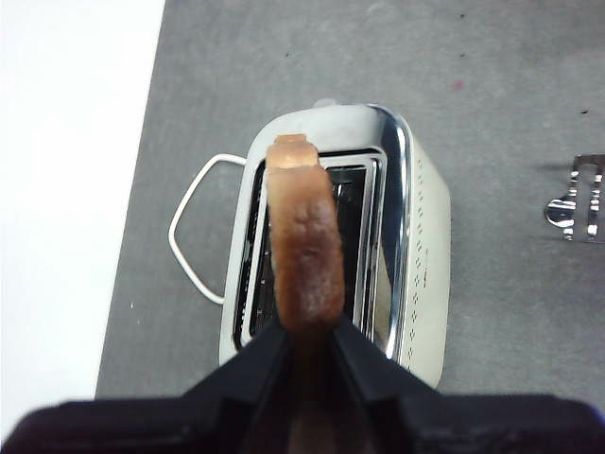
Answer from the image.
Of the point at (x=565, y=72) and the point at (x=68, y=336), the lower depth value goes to the point at (x=565, y=72).
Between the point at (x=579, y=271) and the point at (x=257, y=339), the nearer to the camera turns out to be the point at (x=257, y=339).
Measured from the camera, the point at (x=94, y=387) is 27 in away.
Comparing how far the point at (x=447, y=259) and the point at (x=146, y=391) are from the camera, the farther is the point at (x=146, y=391).
